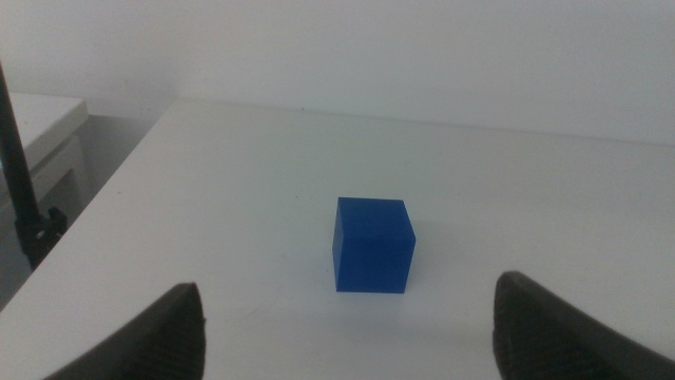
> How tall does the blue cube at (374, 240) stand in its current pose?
Roughly 5.5 centimeters
